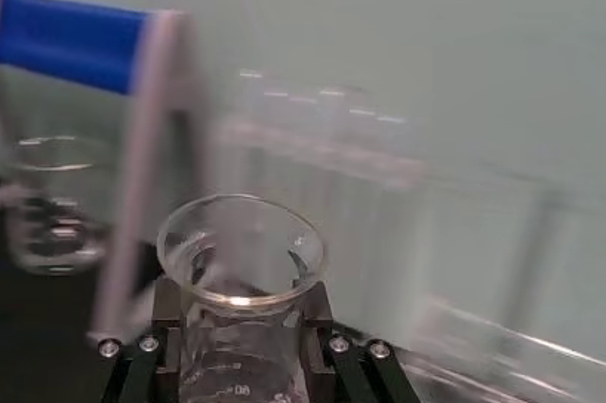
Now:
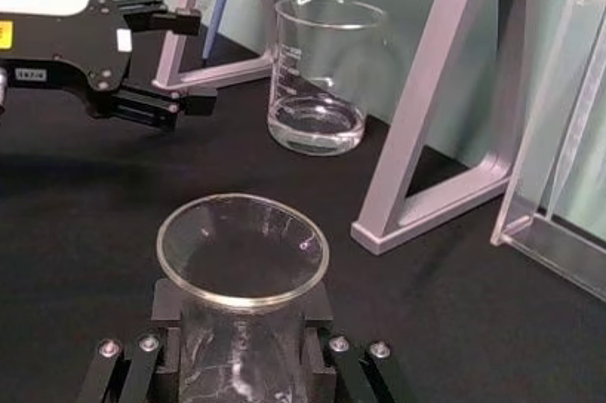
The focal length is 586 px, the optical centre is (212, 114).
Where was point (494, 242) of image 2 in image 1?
hidden
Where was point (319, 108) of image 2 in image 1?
[59, 236]
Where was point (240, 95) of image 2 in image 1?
out of view
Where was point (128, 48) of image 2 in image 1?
out of view
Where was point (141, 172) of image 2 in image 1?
out of view
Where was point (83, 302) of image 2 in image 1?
out of view
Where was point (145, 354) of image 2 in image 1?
on the gripper
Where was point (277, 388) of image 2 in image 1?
moved
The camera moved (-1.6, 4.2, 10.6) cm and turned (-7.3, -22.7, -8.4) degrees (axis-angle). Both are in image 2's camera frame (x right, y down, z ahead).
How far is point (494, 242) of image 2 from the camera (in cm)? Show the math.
Same point in image 1: hidden, so can't triangulate
Depth by eye ≈ 39.5 cm
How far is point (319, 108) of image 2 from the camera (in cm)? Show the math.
Same point in image 1: (59, 236)
Lens distortion: small
Without the rotation = (59, 236) rotated by (7.3, 22.7, 8.4) degrees = (285, 151)
Parallax in y = 151 - 108 = 43 px
Pixels from centre = 151 - 114 = 37 px
Depth = (focal length · move down - pixels from centre · move ahead) / parallax = (586 · 4.2 - 37 · 10.6) / 43 = (2461.2 - 392.2) / 43 = 2069 / 43 = 48.1 cm
